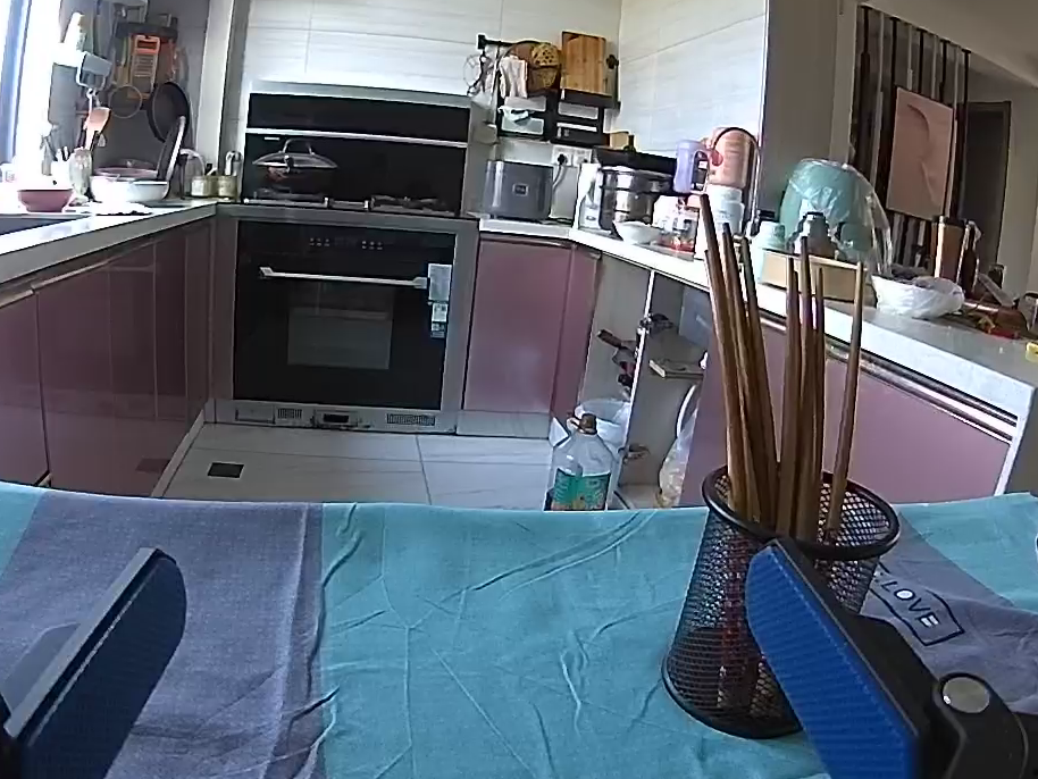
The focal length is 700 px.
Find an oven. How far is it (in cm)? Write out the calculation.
Location: (346, 309)
Endpoints: (233, 312), (468, 326)
Apparent size = sqrt((468 - 233)^2 + (326 - 312)^2) = 235 px
True size: about 82.2 cm
Distance from the camera = focal length * true size / apparent size = 700 * 82.2 / 235 = 244.9 cm
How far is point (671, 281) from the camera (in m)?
1.799
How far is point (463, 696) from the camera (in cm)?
27.3
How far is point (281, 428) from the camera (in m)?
2.442
